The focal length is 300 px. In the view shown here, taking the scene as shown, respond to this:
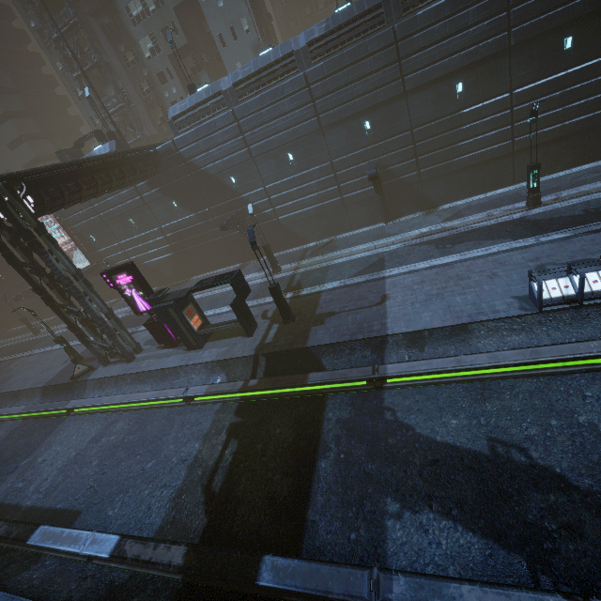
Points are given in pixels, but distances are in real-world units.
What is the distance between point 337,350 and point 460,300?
5.90 m

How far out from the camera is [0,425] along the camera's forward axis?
2209 centimetres

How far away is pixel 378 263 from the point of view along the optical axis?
19.2 metres

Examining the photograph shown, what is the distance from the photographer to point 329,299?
1773 cm

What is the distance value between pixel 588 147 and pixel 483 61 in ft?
29.8

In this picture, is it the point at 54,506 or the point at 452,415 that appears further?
the point at 54,506

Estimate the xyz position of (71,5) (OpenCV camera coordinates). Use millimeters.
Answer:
(-23886, -30851, 31391)

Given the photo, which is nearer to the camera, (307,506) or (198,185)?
(307,506)

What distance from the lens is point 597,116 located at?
18.7m

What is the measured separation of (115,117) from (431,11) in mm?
38769

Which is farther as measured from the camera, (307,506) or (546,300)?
(546,300)

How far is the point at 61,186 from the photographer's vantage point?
17859mm

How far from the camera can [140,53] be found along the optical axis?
3444 cm

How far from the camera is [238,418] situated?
13.9 m

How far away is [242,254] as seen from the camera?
2989cm

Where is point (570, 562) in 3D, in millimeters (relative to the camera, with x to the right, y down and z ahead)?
(5871, 5708, 6535)

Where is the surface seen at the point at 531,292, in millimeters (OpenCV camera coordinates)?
(8883, -306, 11531)

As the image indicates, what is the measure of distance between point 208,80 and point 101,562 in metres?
43.7

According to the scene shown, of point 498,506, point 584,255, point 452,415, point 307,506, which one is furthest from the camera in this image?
point 584,255

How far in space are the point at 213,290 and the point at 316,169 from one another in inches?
526

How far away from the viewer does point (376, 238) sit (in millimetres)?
22734

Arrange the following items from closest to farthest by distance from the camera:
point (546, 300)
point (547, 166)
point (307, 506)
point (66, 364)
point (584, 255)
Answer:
1. point (307, 506)
2. point (546, 300)
3. point (584, 255)
4. point (547, 166)
5. point (66, 364)

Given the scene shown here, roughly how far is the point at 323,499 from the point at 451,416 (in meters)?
5.04
